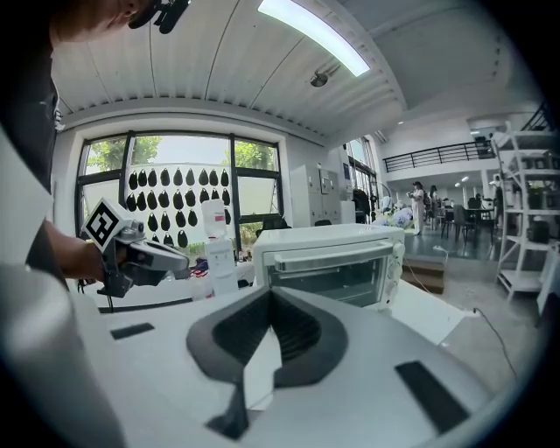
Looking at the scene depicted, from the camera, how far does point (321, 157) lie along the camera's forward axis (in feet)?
9.264

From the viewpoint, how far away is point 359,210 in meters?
3.274

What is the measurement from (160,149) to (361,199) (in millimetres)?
4564

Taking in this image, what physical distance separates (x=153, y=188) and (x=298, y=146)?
268.2 centimetres

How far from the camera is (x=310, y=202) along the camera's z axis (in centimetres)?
196.7

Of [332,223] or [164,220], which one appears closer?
[164,220]

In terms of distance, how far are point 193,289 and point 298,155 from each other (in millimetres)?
2835

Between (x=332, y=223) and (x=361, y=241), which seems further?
(x=332, y=223)

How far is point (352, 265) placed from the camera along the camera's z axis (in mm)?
328

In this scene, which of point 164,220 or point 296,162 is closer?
point 164,220

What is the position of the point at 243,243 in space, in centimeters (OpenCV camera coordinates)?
(-52.7, 33.9, 223.6)

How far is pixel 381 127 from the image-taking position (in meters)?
1.761

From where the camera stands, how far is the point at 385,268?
289 millimetres

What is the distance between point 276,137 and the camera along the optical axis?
2.316 m

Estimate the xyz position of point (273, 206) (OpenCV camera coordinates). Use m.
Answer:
(-0.017, -0.349, 2.548)

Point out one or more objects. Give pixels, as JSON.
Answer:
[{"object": "oven", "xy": [332, 267]}]

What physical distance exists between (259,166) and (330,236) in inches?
93.65

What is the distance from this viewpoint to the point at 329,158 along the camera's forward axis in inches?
117.15
